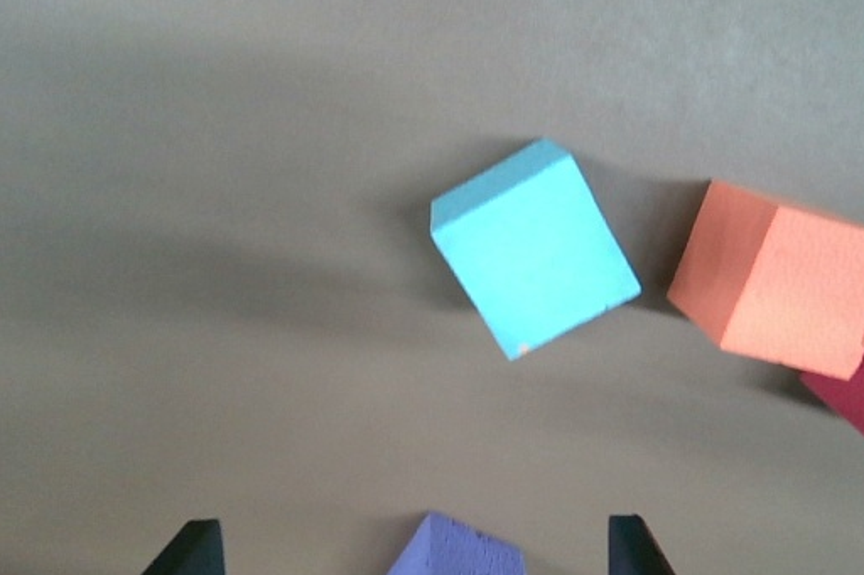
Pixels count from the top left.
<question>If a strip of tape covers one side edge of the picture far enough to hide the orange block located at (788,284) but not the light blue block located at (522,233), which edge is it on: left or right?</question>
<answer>Right.</answer>
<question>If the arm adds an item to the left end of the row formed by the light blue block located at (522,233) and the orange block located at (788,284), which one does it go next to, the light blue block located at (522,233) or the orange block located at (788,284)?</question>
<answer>The light blue block.</answer>
